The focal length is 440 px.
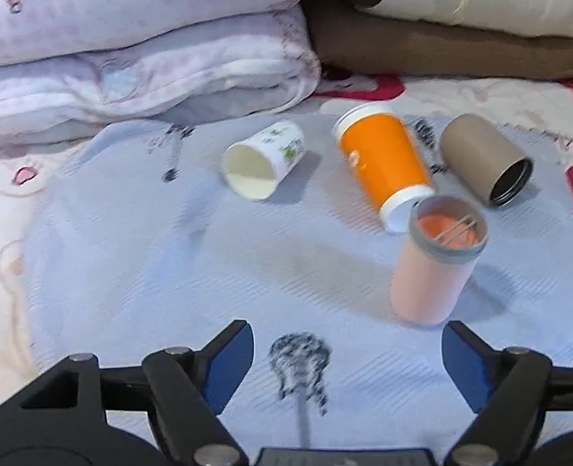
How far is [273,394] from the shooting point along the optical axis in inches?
13.24

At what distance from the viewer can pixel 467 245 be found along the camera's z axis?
302mm

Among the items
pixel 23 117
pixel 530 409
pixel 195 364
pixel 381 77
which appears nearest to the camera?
pixel 530 409

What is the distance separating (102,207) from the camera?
0.474 meters

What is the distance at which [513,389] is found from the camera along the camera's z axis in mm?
78

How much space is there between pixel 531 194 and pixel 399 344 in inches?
11.03

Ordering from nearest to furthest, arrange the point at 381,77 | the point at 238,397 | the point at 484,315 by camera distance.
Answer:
the point at 238,397 < the point at 484,315 < the point at 381,77

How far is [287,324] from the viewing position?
380mm

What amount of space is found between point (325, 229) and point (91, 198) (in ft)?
0.904

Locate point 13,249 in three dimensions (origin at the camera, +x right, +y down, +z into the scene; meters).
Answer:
(-0.326, 0.020, 0.449)

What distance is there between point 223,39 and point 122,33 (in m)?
0.135

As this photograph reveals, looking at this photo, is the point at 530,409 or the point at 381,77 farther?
the point at 381,77

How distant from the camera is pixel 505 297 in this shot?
1.284ft

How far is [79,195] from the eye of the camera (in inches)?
19.19

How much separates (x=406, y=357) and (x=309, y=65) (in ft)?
1.373

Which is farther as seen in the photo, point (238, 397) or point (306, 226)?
point (306, 226)

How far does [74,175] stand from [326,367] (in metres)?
0.390

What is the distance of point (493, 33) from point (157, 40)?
1.872ft

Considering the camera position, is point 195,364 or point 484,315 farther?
point 484,315

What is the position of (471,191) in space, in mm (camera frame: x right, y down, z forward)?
(221, -50, 493)

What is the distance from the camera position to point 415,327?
1.227 ft

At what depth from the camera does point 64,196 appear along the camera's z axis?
1.596 feet

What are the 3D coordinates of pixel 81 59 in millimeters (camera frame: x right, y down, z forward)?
(-295, -238, 535)
